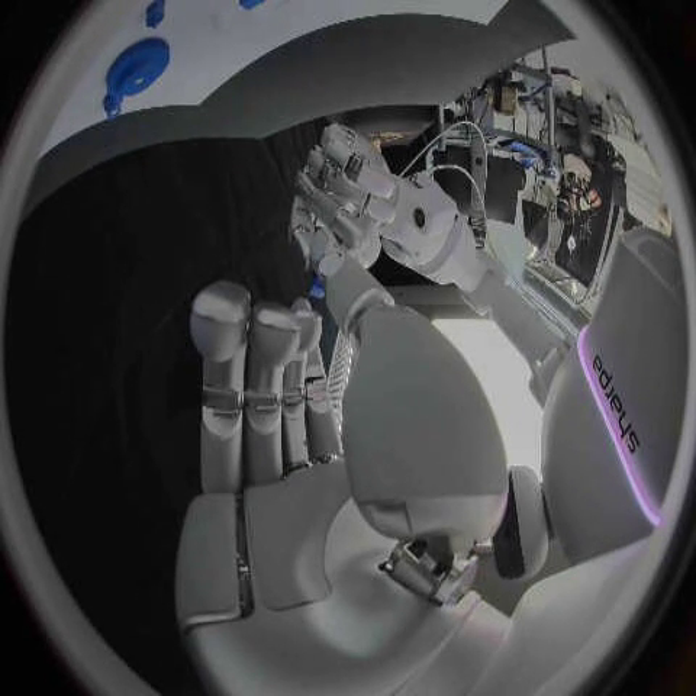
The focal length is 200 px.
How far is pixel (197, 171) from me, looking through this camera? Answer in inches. 20.9 in
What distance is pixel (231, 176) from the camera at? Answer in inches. 28.8 in
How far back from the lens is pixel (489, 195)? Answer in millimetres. 790 mm
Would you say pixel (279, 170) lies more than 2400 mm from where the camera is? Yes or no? no
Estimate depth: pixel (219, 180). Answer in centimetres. 66.1 cm
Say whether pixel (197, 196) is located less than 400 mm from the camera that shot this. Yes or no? no
